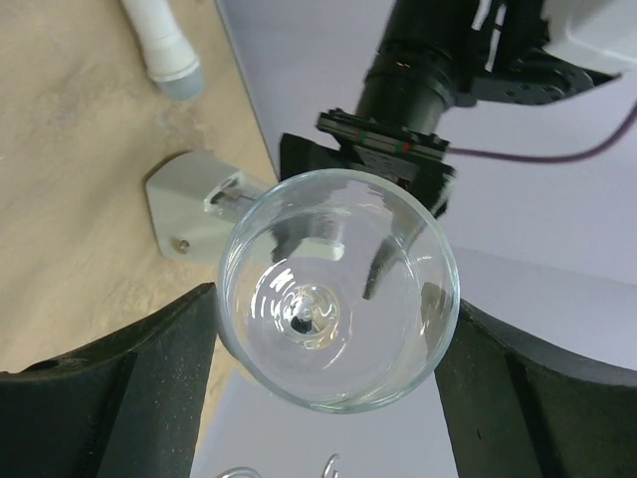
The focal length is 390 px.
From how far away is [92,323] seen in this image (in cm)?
37.7

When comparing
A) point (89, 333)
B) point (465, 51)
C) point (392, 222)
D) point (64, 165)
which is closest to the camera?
point (392, 222)

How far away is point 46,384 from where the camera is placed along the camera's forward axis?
5.9cm

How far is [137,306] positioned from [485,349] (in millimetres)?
430

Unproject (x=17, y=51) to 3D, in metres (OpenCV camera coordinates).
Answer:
(-0.210, -0.131, 0.263)

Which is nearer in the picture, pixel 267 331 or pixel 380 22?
pixel 267 331

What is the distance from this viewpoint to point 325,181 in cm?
15.3

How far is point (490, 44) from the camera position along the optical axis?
243mm

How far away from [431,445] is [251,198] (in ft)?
1.707

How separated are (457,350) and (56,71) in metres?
0.340

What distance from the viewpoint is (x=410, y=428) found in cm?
67.2

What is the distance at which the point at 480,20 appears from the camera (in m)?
0.258

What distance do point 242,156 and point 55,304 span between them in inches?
12.79

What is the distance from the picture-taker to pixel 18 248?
292 millimetres

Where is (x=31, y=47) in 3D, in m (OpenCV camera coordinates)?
(-0.206, -0.138, 0.270)

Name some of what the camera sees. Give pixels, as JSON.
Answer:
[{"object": "wine glass bowl", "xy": [338, 309]}]

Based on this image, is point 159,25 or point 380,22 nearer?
point 159,25

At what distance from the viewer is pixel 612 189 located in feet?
1.836
